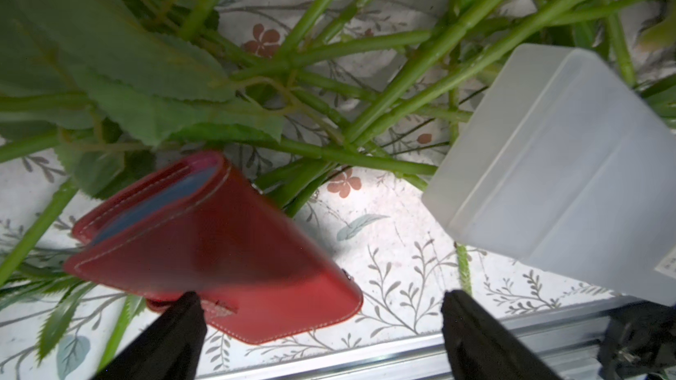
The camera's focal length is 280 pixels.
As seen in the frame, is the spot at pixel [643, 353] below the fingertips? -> yes
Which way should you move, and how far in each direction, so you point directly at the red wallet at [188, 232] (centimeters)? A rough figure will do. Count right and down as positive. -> (-4, -2)
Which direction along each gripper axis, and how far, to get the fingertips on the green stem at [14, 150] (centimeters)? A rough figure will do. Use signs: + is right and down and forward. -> (-11, -4, 3)
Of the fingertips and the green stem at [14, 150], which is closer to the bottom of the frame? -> the fingertips
